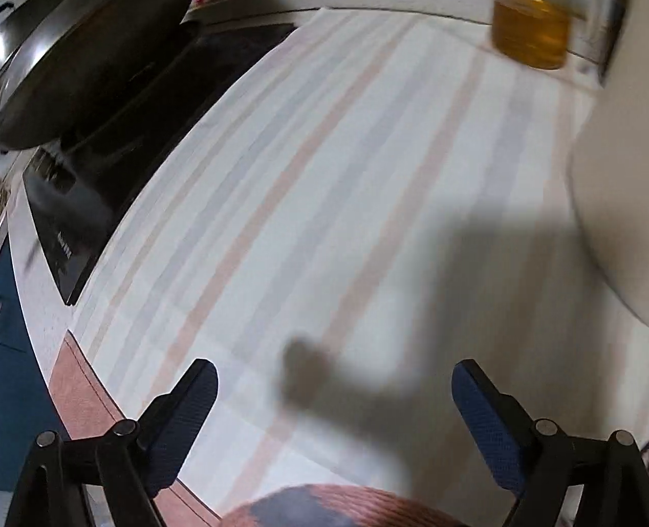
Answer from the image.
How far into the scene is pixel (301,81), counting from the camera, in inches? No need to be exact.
about 10 inches
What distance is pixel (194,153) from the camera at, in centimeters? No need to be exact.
about 24 centimeters
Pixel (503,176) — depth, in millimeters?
about 162 millimeters
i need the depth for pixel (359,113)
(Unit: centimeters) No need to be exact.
about 21 centimeters
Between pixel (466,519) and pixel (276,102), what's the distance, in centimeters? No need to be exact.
about 31 centimeters
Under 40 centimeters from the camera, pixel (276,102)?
yes
